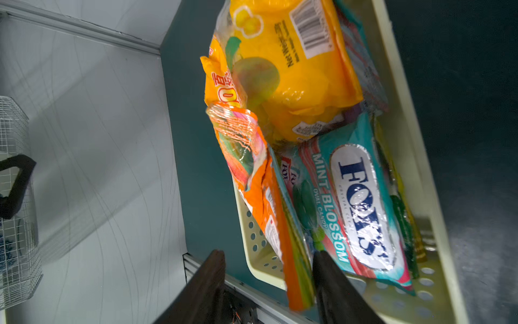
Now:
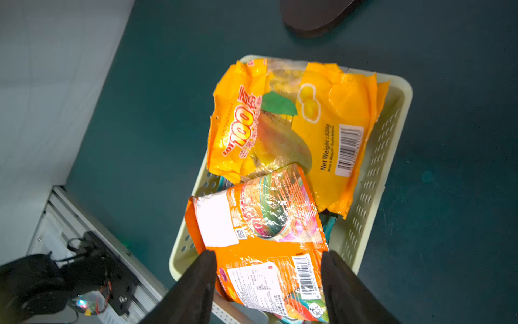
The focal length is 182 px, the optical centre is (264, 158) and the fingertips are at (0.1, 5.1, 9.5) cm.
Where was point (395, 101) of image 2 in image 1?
out of view
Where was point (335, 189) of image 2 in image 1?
[320, 73]
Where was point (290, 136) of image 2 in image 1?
[246, 66]
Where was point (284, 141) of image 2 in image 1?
[247, 77]
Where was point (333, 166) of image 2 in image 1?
[300, 53]
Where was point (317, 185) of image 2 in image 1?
[295, 84]
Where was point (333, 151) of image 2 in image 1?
[292, 39]
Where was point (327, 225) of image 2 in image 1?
[357, 125]
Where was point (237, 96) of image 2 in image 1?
[214, 83]
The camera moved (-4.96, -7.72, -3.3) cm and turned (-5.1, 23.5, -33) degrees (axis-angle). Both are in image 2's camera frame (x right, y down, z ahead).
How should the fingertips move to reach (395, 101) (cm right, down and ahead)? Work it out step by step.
Same point in image 1: out of view, so can't triangulate
Estimated depth ≈ 19.6 cm
Right of the camera ≈ 14.1 cm
Down from the camera ≈ -5.6 cm
From the fingertips = (right, down, depth) - fingertips = (14.1, -5.6, 19.6) - (0.1, 5.1, 9.5) = (14.0, -10.7, 10.1) cm
Is that point where the fingertips would close? no
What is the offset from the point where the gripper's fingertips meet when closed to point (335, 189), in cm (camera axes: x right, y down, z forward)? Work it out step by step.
Same point in image 1: (320, 73)
Lens distortion: small
With the camera's turn undone = (320, 73) rotated by (5.1, -23.5, 33) degrees = (288, 84)
Shift in y = 84 - 189 = -105 px
Pixels from centre = 84 - 158 = -74 px
Depth = (focal length * move down - pixels from centre * move ahead) / shift = (182 * (-7.72) - (-74) * (-3.3)) / (-105) = (-1405.04 - 244.2) / (-105) = -1649.24 / (-105) = 15.7 cm
Right of the camera ≈ 6.1 cm
Down from the camera ≈ 2.5 cm
From the fingertips = (right, down, depth) - fingertips = (6.1, 2.5, 15.7) - (0.1, 5.1, 9.5) = (6.0, -2.6, 6.2) cm
Is that point where the fingertips would close? no
